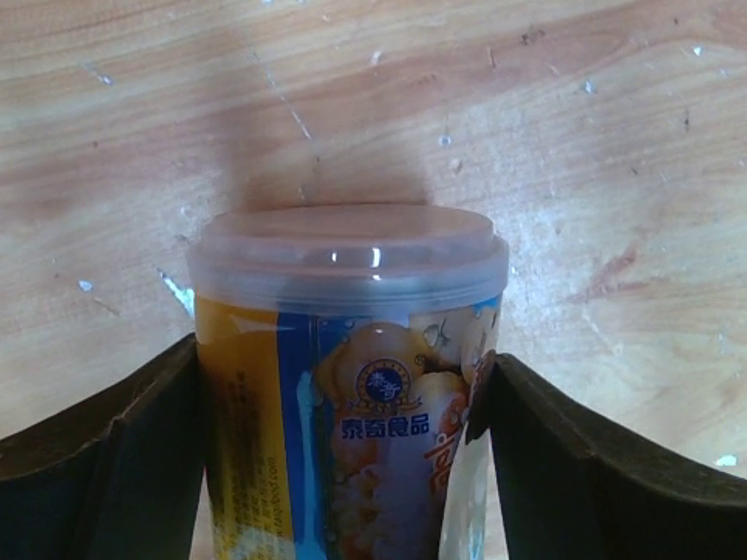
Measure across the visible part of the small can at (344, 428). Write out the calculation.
Actual size: about 4.9 cm
Endpoints: (211, 428), (464, 428)
Size in the image = 464 - 211 = 253 px
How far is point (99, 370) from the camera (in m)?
0.17
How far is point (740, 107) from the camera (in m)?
0.16
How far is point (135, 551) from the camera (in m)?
0.09
